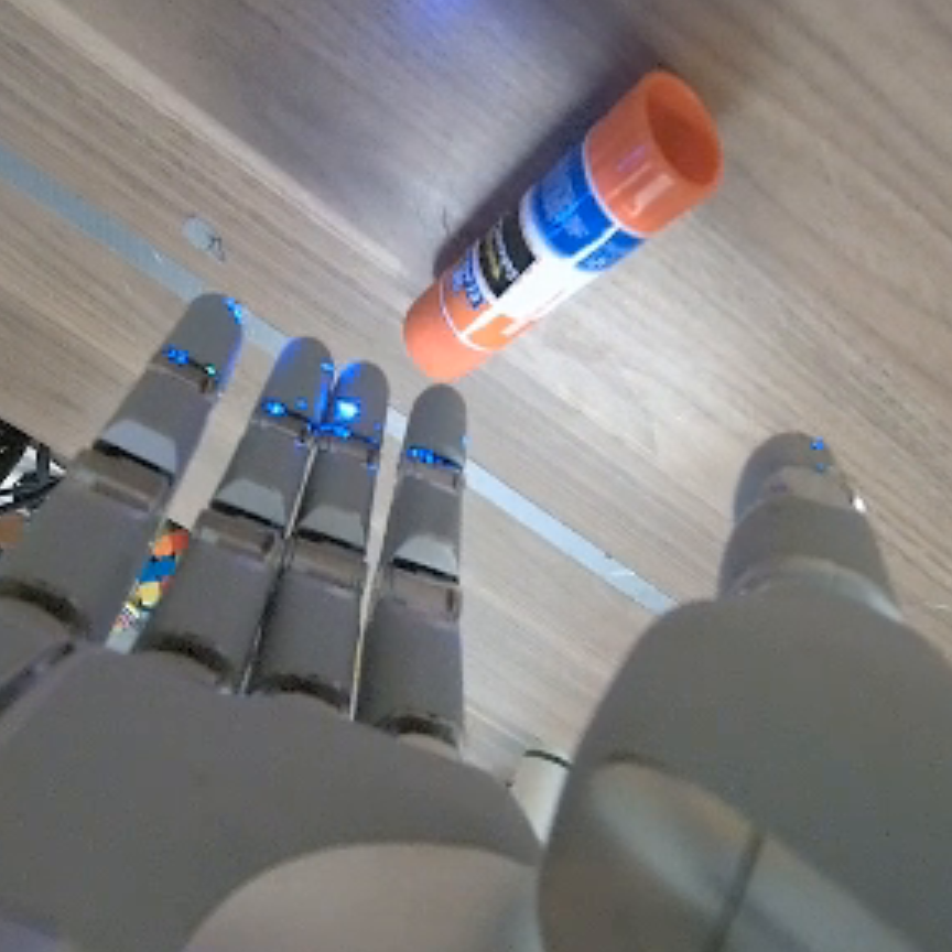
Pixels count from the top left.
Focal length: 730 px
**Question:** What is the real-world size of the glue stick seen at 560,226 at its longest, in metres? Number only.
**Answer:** 0.104

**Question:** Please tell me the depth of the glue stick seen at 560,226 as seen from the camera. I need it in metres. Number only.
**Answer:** 0.176

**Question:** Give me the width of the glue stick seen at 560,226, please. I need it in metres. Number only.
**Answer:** 0.026

